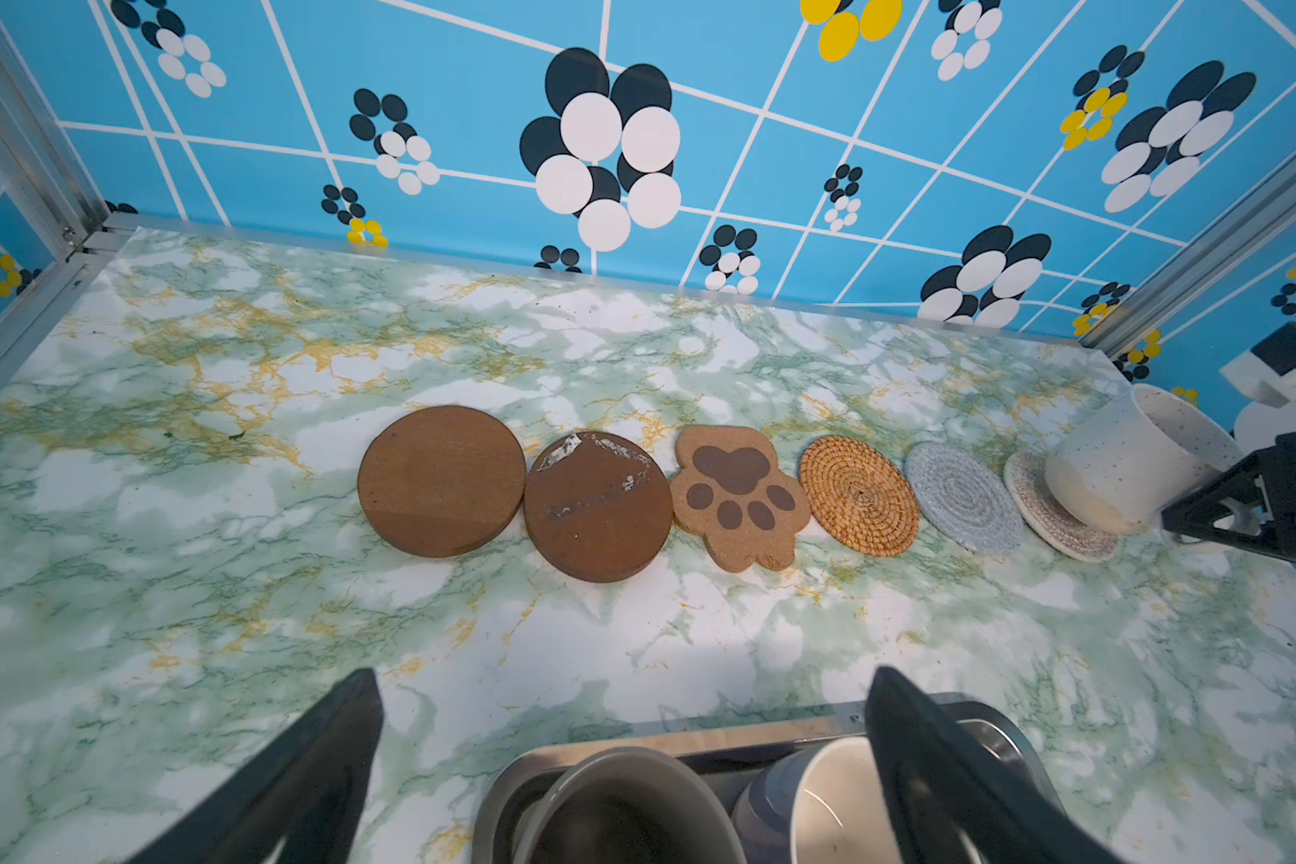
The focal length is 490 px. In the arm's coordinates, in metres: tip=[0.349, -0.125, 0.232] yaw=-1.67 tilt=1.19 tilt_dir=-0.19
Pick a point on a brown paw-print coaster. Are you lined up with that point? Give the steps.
Brown paw-print coaster: at (739, 504)
Spot straight below the gripper: (523, 806)
Error right in the image ≈ 0.146 m
Error up in the image ≈ 0.179 m
Image right, in the arm's axes = (cos(yaw), sin(yaw)) = (cos(-1.67), sin(-1.67)) = (-0.099, -0.995)
Image up, in the arm's axes = (-sin(yaw), cos(yaw)) = (0.995, -0.099)
Move = error right × image right + error up × image up = 0.146 × (-0.099, -0.995) + 0.179 × (0.995, -0.099) = (0.164, -0.163) m
Goal = tip + move = (0.349, -0.125) + (0.164, -0.163) = (0.513, -0.288) m
Distance to move = √(0.164² + (-0.163)²) = 0.231 m
Lined up (within 0.02 m)? 0.231 ≥ 0.02, so no
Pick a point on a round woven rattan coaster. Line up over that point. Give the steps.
Round woven rattan coaster: at (857, 488)
Spot straight below the gripper: (523, 806)
Error right in the image ≈ 0.258 m
Error up in the image ≈ 0.207 m
Image right, in the arm's axes = (cos(yaw), sin(yaw)) = (cos(-1.67), sin(-1.67)) = (-0.099, -0.995)
Image up, in the arm's axes = (-sin(yaw), cos(yaw)) = (0.995, -0.099)
Move = error right × image right + error up × image up = 0.258 × (-0.099, -0.995) + 0.207 × (0.995, -0.099) = (0.180, -0.277) m
Goal = tip + move = (0.349, -0.125) + (0.180, -0.277) = (0.529, -0.402) m
Distance to move = √(0.180² + (-0.277)²) = 0.330 m
Lined up before the move (within 0.02 m)? 0.330 ≥ 0.02, so no
